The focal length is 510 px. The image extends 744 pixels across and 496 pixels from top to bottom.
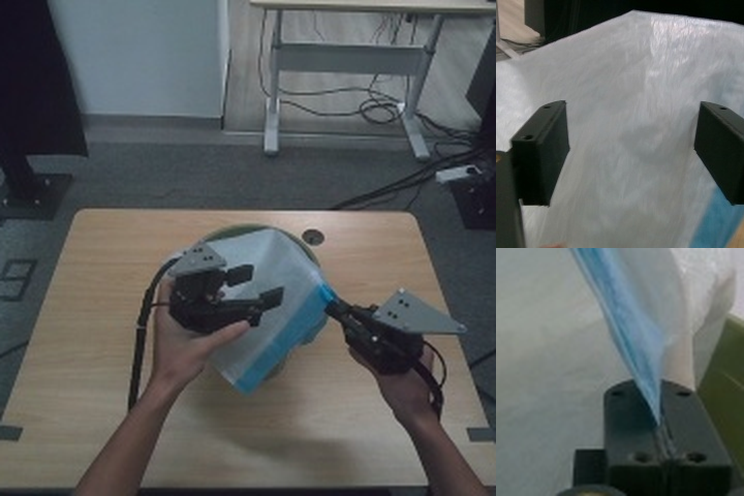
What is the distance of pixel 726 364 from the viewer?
282 mm

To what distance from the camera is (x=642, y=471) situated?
0.078 meters

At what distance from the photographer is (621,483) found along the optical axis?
0.078 m

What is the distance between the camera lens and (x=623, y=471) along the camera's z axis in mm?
78

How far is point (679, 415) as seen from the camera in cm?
9.6
